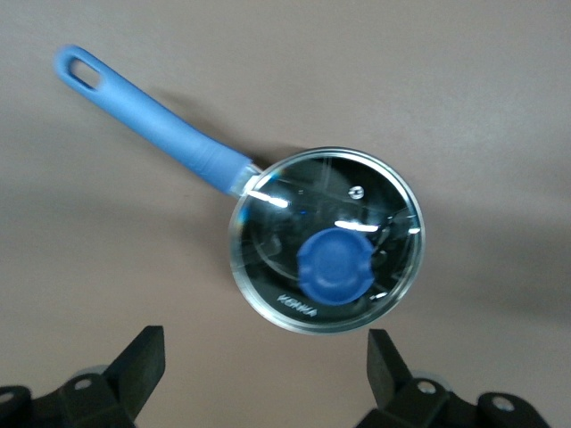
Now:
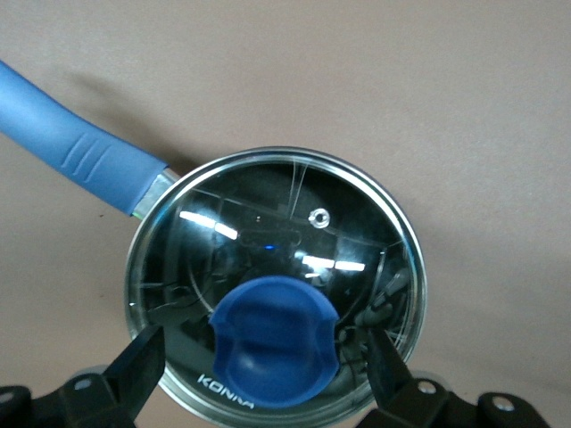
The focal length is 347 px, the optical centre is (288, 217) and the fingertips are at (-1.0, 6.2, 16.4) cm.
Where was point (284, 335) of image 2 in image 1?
[340, 262]
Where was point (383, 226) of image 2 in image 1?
[395, 197]
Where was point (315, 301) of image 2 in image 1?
[360, 240]
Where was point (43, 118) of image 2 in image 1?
[181, 134]
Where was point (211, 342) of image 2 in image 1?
[287, 275]
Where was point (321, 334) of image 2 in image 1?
[364, 260]
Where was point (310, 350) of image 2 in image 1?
[356, 270]
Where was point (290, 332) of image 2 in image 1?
[346, 259]
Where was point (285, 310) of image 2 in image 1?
[342, 247]
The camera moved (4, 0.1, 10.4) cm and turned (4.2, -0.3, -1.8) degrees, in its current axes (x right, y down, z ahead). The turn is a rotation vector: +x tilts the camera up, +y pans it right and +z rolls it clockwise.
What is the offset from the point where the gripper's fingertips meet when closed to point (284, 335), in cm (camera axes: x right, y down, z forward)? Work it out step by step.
In image 1: (340, 262)
Lens distortion: small
With the camera's turn undone = (340, 262) rotated by (-4.2, 0.3, 1.8) degrees = (341, 290)
Disparity in x = 341 − 284 = 57 px
Pixels from centre = 341 − 288 = 53 px
Depth = (focal length × move right − pixels from centre × move ahead) / disparity = (347 × 4 − 53 × 10.4) / 57 = (1388 − 551.2) / 57 = 836.8 / 57 = 14.7 cm
Right of the camera = (x − centre x) × depth / focal length = (284 − 288) × 14.7 / 347 = -0.2 cm
Down from the camera = (y − centre y) × depth / focal length = (335 − 217) × 14.7 / 347 = 5.0 cm
From the fingertips = (right, down, depth) − fingertips = (-0.2, 5.0, 14.7) − (-1.0, 6.2, 16.4) = (0.8, -1.2, -1.7) cm
If I closed now, would that point be between the fingertips? maybe
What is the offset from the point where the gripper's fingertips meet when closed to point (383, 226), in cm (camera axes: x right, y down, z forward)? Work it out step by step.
In image 1: (395, 197)
Lens distortion: small, but there's too little parallax to triangulate reliably
Depth ≈ 18.5 cm
Right of the camera = (x − centre x) × depth / focal length = (383 − 288) × 18.5 / 347 = 5.1 cm
Down from the camera = (y − centre y) × depth / focal length = (226 − 217) × 18.5 / 347 = 0.5 cm
From the fingertips = (right, down, depth) − fingertips = (5.1, 0.5, 18.5) − (-1.0, 6.2, 16.4) = (6.1, -5.7, 2.1) cm
If I closed now, would that point be between the fingertips? no
